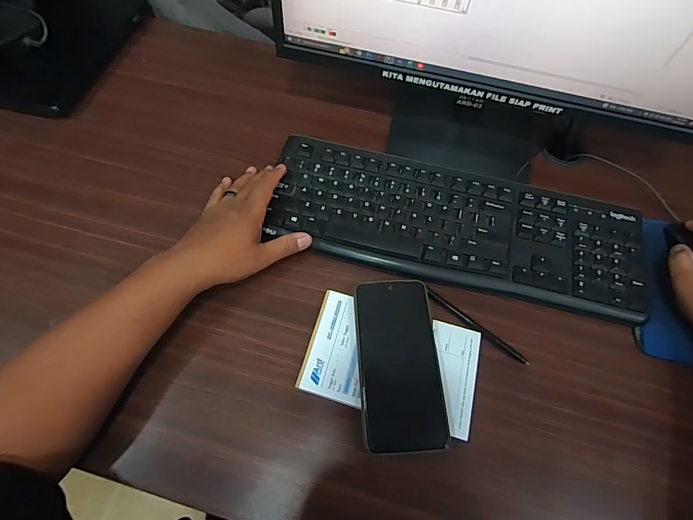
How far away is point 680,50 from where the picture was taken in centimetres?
37.0

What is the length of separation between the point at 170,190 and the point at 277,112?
7.38 inches

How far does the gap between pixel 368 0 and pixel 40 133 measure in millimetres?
436

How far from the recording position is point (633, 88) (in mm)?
407

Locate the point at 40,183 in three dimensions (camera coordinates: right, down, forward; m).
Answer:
(-0.369, -0.093, 0.467)

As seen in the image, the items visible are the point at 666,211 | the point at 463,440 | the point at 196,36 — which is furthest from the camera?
the point at 196,36

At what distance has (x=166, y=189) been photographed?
0.47 meters

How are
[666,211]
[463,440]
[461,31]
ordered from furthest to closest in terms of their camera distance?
[666,211], [461,31], [463,440]

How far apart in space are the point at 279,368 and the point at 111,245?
0.792 ft

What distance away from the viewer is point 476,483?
13.86 inches

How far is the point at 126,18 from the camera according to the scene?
594 millimetres

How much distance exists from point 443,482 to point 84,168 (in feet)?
1.76

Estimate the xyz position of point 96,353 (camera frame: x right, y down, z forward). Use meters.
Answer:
(-0.206, 0.077, 0.318)

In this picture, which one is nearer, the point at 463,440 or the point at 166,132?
the point at 463,440

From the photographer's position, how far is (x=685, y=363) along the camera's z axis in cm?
40.1

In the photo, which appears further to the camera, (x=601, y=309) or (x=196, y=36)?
(x=196, y=36)

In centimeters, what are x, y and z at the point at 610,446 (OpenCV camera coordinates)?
(25.2, 17.8, 36.8)

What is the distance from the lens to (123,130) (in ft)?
1.66

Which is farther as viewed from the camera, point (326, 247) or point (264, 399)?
point (326, 247)

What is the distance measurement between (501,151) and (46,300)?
0.56 m

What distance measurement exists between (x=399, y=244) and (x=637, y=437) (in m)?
0.30

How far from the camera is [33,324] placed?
40.2cm

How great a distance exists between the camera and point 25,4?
1.854 ft
